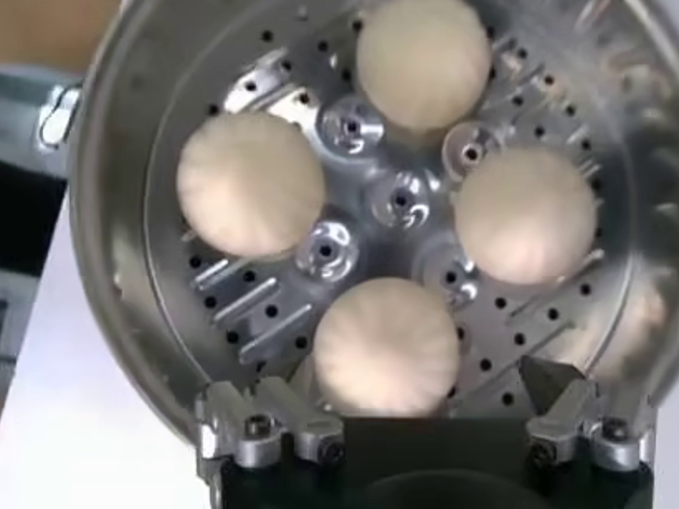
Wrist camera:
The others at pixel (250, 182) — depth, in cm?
Estimated at 26.5 cm.
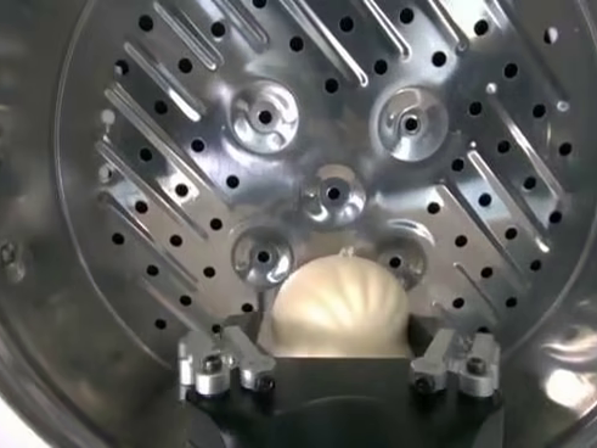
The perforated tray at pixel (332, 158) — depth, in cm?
Estimated at 20.3 cm.
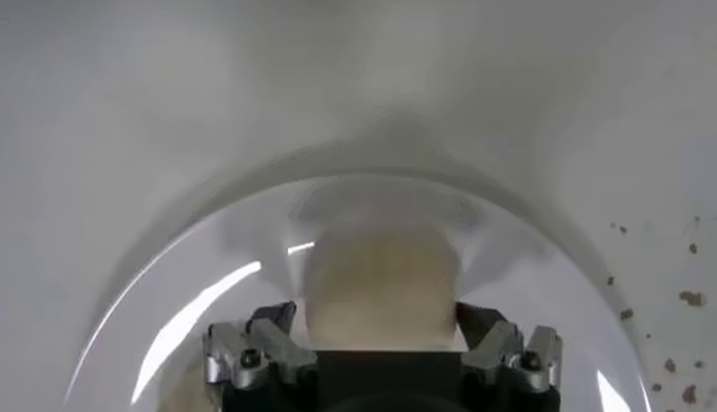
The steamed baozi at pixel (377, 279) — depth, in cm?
Estimated at 23.4 cm.
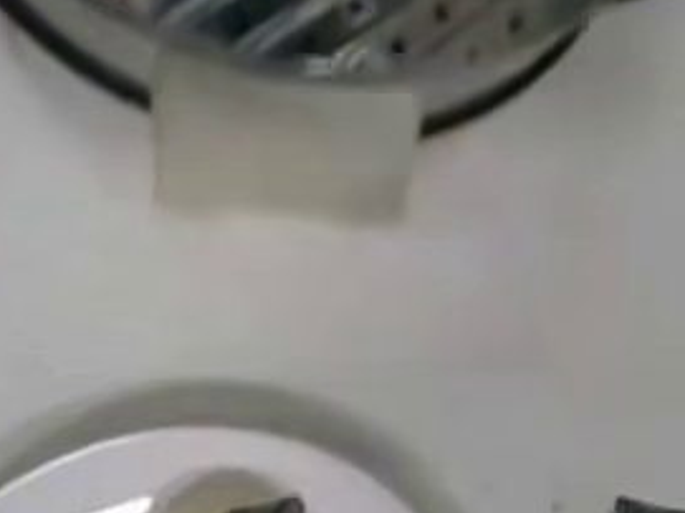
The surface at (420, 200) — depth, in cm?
Estimated at 46.1 cm.
